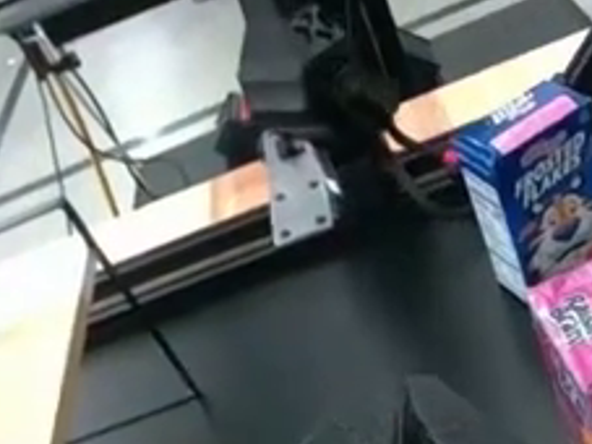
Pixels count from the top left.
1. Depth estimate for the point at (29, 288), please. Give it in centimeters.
Estimated at 50.1 centimeters.
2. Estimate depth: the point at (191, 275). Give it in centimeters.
About 68.9 centimeters.
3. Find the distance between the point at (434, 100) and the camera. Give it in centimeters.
Looks like 77.1 centimeters.
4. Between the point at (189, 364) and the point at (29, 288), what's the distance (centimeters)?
The distance is about 15.8 centimeters.
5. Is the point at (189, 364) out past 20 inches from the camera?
yes
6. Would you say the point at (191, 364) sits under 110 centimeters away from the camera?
yes
